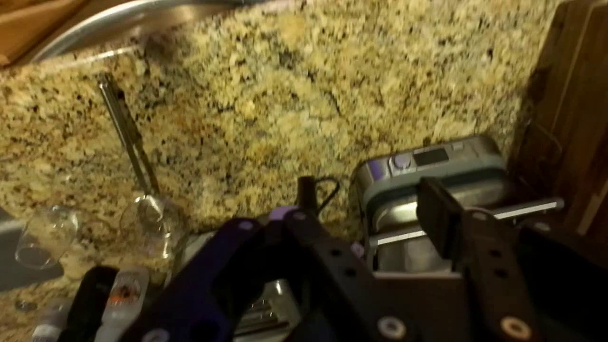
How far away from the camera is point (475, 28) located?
0.587 m

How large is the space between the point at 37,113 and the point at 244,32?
1.228 feet

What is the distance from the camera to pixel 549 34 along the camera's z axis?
2.000 feet

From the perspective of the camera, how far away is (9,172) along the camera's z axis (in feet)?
2.119

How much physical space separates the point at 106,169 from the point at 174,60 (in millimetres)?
270

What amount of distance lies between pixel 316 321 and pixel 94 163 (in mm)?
703

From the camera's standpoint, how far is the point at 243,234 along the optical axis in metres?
0.112

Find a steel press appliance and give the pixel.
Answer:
[427, 161]

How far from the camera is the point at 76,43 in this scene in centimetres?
59.3

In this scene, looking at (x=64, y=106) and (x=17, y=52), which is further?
(x=17, y=52)

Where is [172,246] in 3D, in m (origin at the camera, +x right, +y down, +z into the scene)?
(-0.301, 0.169, 0.784)

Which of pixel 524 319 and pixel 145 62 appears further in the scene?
pixel 145 62

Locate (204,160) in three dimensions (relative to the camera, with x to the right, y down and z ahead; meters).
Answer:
(-0.201, -0.022, 0.684)

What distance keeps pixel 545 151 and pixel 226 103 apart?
62.5 centimetres

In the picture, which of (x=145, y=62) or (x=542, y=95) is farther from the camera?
(x=542, y=95)

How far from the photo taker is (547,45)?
0.620m

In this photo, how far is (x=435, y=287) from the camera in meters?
0.093

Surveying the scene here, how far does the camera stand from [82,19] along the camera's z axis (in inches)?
23.96
